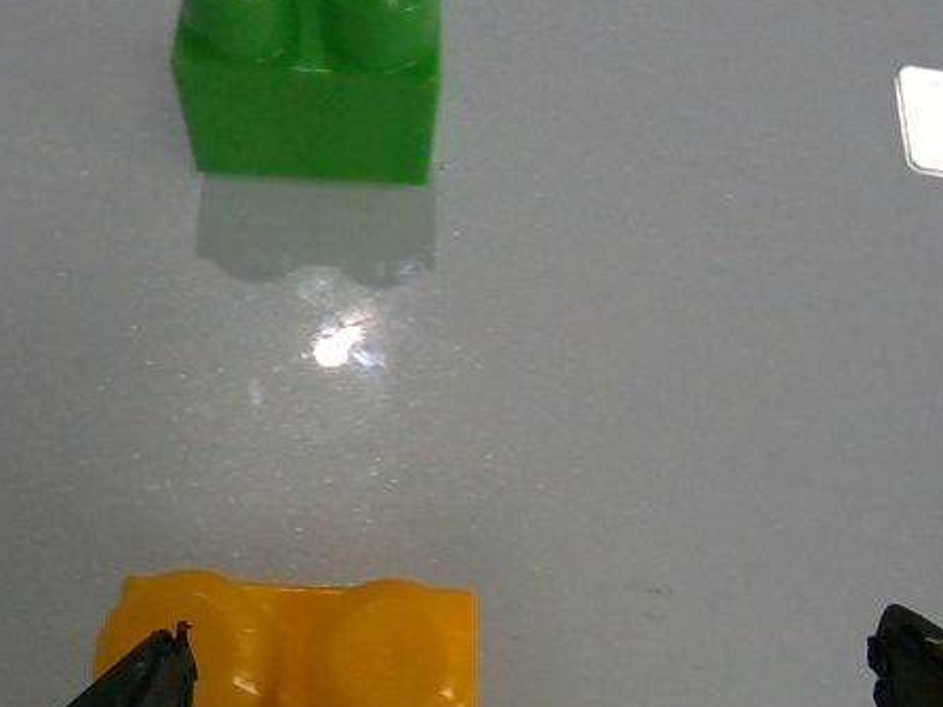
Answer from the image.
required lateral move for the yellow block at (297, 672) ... left
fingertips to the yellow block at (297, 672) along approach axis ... 20 millimetres
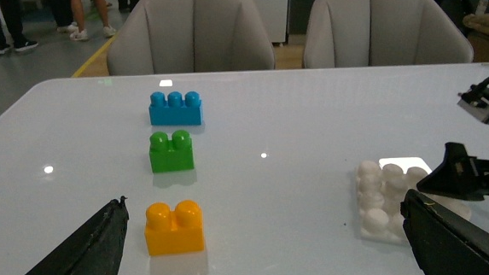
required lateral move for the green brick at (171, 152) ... left
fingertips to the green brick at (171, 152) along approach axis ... 336 millimetres
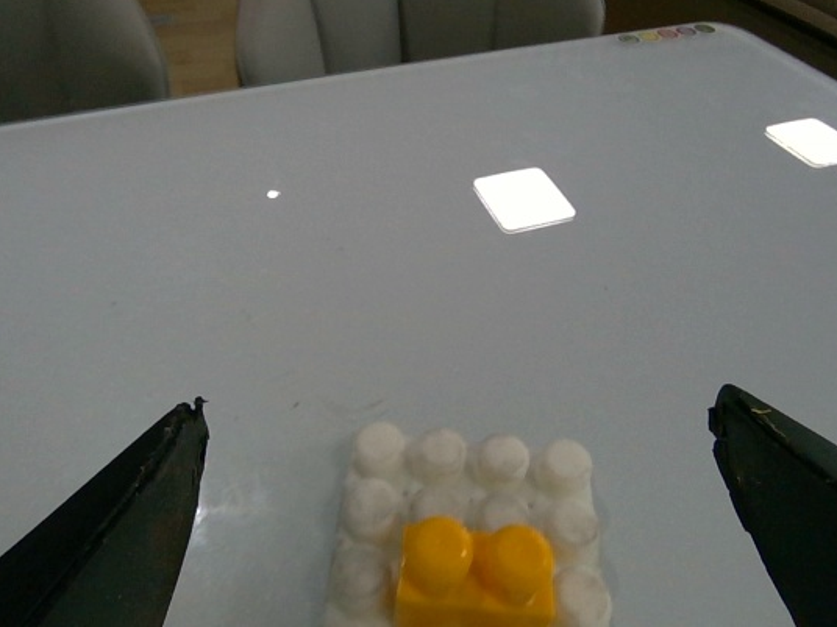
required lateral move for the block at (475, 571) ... right
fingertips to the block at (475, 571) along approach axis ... 75 millimetres
